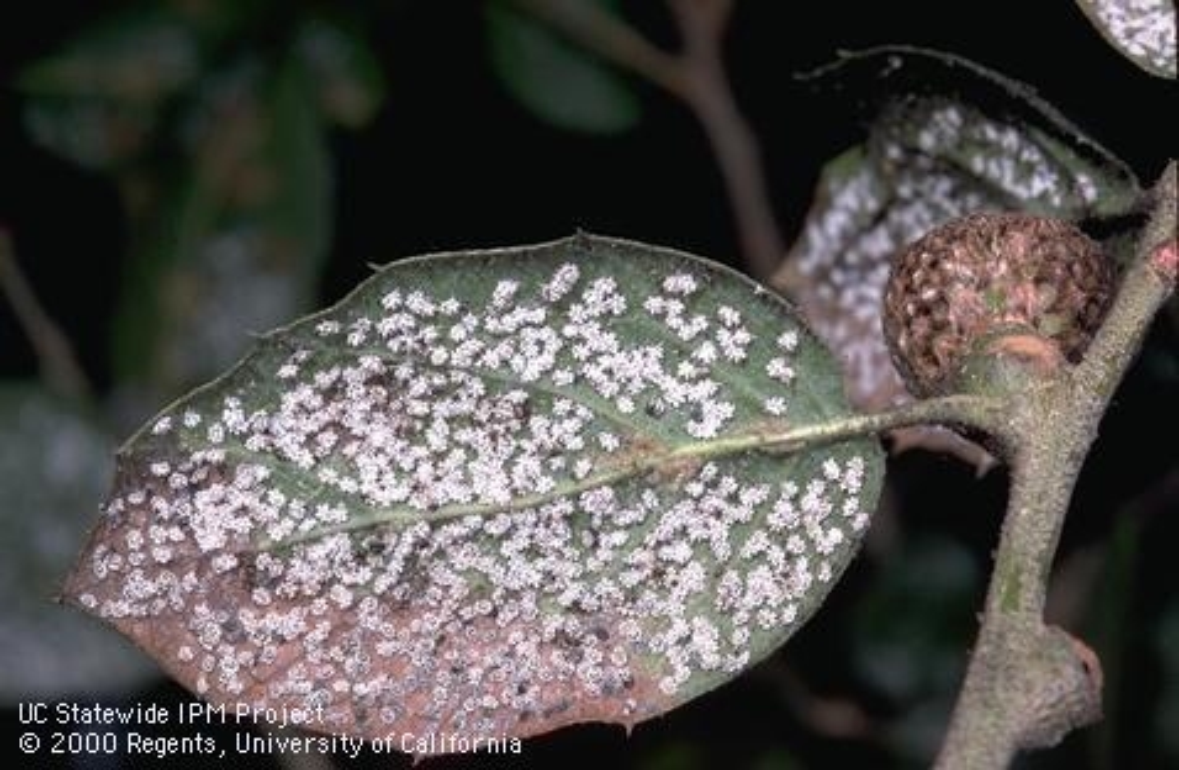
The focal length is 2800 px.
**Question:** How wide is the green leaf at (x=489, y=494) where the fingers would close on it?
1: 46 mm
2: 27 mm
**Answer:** 2: 27 mm

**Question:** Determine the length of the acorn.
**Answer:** 13 mm

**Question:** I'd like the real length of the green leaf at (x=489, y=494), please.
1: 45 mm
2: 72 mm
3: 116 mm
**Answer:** 1: 45 mm

